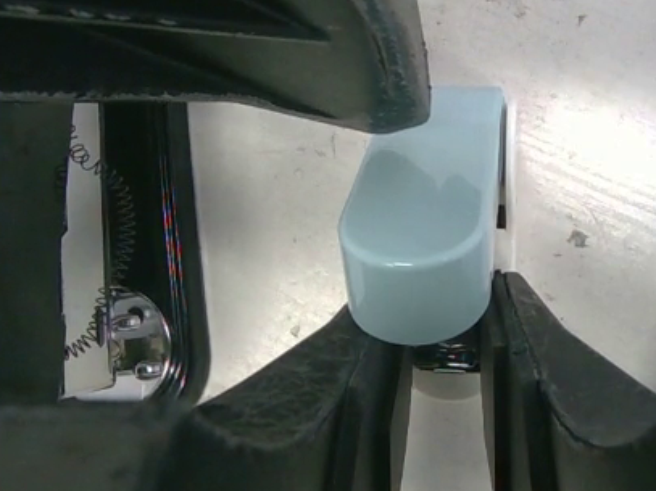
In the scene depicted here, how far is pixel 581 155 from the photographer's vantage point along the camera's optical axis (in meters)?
0.153

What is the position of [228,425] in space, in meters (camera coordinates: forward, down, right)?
(0.074, 0.018, -0.009)

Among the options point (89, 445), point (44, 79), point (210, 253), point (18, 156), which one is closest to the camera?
point (89, 445)

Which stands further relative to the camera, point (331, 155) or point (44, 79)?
point (331, 155)

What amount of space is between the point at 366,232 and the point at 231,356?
85 millimetres

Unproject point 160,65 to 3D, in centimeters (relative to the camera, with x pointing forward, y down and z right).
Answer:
(9.1, -2.3, -2.0)

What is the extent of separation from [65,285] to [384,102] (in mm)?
77

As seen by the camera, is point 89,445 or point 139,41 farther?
point 139,41

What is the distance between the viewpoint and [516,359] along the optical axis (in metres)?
0.094

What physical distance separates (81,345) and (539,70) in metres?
0.113

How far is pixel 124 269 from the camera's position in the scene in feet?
0.566

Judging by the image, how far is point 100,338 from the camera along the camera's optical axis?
156mm

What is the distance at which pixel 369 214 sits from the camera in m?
0.103

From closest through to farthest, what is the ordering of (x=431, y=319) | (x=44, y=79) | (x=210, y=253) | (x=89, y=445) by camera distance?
(x=89, y=445), (x=44, y=79), (x=431, y=319), (x=210, y=253)

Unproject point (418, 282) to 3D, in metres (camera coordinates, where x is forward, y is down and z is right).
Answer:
(0.097, 0.005, 0.013)

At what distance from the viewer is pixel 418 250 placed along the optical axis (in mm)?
96

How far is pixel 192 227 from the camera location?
17.8 centimetres

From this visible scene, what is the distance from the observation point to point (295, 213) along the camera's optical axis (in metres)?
0.172

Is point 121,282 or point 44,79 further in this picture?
point 121,282

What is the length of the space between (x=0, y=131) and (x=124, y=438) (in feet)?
0.351

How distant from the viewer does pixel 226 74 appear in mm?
96

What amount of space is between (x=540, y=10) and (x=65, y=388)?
0.418 ft

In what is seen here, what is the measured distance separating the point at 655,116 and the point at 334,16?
103 mm
